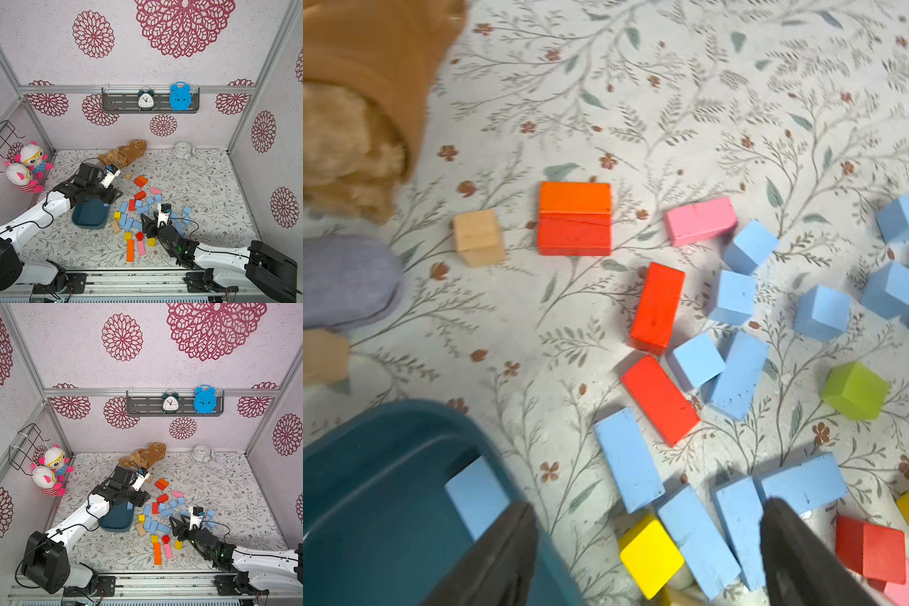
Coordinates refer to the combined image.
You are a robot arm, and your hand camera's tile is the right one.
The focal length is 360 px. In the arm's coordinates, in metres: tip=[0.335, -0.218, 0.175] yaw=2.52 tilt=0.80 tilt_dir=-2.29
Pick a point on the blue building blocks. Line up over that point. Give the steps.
Blue building blocks: at (739, 374)
Spot straight below the gripper: (634, 472)
Gap right in the image ≈ 0.081 m
Gap up in the image ≈ 0.064 m
Image right, in the arm's axes = (cos(yaw), sin(yaw)) = (cos(2.52), sin(2.52)) = (-0.813, 0.582)
Image up, in the arm's axes = (-sin(yaw), cos(yaw)) = (-0.582, -0.813)
Move = gap right × image right + gap up × image up = 0.081 × (-0.813, 0.582) + 0.064 × (-0.582, -0.813) = (-0.103, -0.005) m
Target = tip + move = (0.335, -0.218) + (-0.103, -0.005) = (0.232, -0.223) m
Length of the move = √((-0.103)² + (-0.005)²) = 0.103 m
Lined up before the move (within 0.02 m)? 0.103 ≥ 0.02, so no
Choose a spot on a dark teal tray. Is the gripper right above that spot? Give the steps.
Dark teal tray: at (337, 496)
Spot straight below the gripper: (634, 472)
Gap right in the image ≈ -0.185 m
Gap up in the image ≈ -0.011 m
Image right, in the arm's axes = (cos(yaw), sin(yaw)) = (cos(2.52), sin(2.52)) = (-0.813, 0.582)
Image up, in the arm's axes = (-sin(yaw), cos(yaw)) = (-0.582, -0.813)
Move = gap right × image right + gap up × image up = -0.185 × (-0.813, 0.582) + (-0.011) × (-0.582, -0.813) = (0.157, -0.099) m
Target = tip + move = (0.335, -0.218) + (0.157, -0.099) = (0.492, -0.317) m
Length of the move = √(0.157² + (-0.099)²) = 0.186 m
Lined up (within 0.02 m)? 0.186 ≥ 0.02, so no
